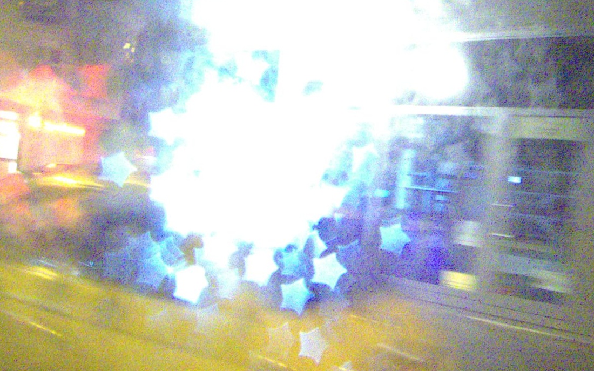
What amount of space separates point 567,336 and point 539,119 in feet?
7.93

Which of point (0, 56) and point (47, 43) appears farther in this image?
point (0, 56)

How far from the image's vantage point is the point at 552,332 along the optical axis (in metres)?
5.88

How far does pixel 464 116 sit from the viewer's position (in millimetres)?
6674

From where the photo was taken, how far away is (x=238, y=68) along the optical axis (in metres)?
8.68

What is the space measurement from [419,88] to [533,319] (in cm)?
311

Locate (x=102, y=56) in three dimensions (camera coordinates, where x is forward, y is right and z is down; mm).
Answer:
(23588, -8290, -5280)

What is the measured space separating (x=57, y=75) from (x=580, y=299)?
616cm

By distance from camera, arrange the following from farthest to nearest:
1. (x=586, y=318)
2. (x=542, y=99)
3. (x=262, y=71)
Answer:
1. (x=262, y=71)
2. (x=542, y=99)
3. (x=586, y=318)

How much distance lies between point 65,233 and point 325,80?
5.73 meters

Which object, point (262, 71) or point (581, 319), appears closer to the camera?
point (581, 319)

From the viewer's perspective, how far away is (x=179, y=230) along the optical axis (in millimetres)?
2068

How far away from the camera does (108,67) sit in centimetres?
2391

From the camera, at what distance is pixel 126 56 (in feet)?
80.5

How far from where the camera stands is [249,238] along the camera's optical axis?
2.07 m

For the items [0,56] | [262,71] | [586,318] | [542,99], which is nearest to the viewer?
[586,318]

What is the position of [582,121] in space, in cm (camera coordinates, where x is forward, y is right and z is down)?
(591, 324, -70)

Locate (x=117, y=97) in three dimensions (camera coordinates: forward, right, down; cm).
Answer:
(2432, -793, -373)

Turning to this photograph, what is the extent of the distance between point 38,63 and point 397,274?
187 inches

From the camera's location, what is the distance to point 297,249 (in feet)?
7.23

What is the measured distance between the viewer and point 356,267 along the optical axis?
8.69 ft

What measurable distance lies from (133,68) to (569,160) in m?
25.8

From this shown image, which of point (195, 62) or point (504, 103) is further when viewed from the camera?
point (195, 62)
